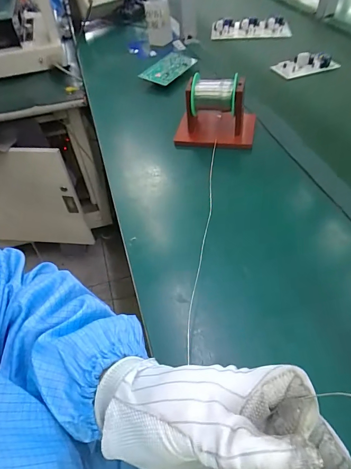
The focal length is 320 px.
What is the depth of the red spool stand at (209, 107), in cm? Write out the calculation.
Opposite edges: (178, 125), (255, 124)
Actual span: about 13.5 cm
Span in pixels = sqrt((255 - 178)^2 + (125 - 124)^2) = 77 px
Distance from the camera = focal length * actual span / span in pixels = 320 * 13.5 / 77 = 56.1 cm
